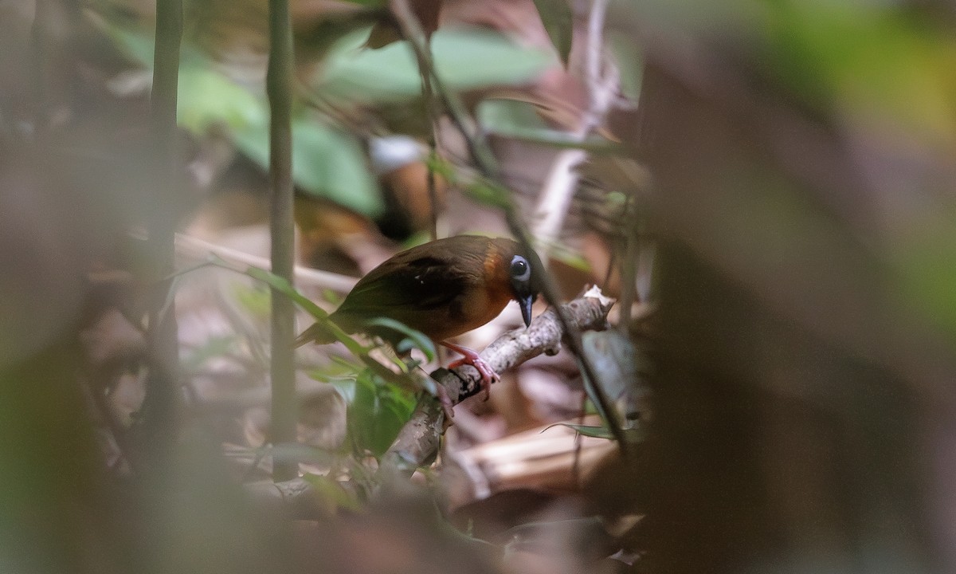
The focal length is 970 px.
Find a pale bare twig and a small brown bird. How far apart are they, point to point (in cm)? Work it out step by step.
Pale bare twig: at (260, 262), depth ≈ 54.1 cm
Small brown bird: at (440, 292), depth ≈ 46.0 cm
Difference in the image plane ≈ 10.6 cm
Depth difference = 54.1 - 46.0 = 8.1 cm
Straight-line distance = sqrt(difference in the image plane^2 + depth difference^2) = sqrt(10.6^2 + 8.1^2) = 13.3 cm
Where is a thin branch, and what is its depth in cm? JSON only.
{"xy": [456, 388], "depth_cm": 47.1}
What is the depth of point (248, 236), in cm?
57.3
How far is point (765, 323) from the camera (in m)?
0.251
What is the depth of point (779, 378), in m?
0.252
